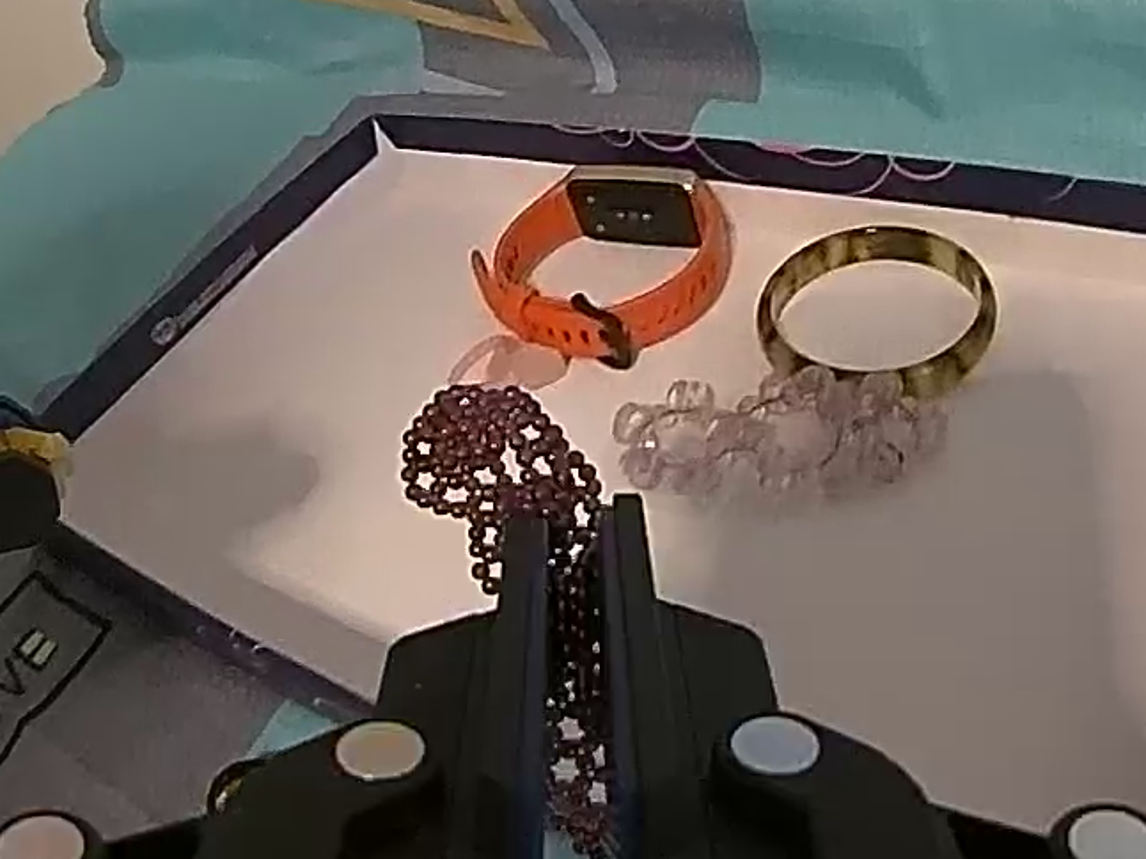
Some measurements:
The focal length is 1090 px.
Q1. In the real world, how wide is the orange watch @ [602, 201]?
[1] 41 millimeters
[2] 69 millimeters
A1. 2

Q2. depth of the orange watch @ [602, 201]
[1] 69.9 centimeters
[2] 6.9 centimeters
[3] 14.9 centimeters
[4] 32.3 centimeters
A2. 4

